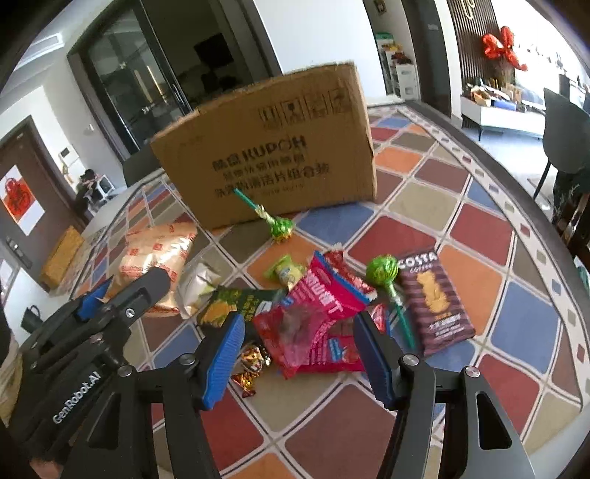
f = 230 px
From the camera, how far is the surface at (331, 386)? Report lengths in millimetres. 141 millimetres.
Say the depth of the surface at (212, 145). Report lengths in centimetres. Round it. 20 centimetres.
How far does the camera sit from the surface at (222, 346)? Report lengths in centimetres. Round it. 8 centimetres.
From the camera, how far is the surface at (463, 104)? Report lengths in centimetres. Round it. 145 centimetres.
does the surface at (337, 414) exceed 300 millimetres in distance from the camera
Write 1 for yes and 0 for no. 0
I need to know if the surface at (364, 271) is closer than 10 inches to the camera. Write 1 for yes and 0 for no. 1
